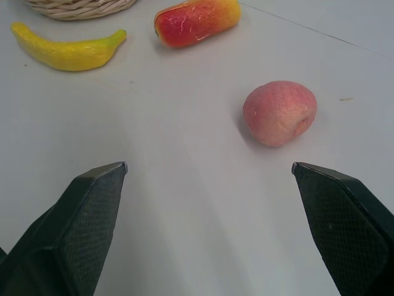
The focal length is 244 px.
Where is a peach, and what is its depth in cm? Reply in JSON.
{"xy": [281, 112], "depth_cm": 19.8}
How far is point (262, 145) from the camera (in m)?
0.235
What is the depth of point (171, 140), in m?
0.248
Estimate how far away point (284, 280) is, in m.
0.174
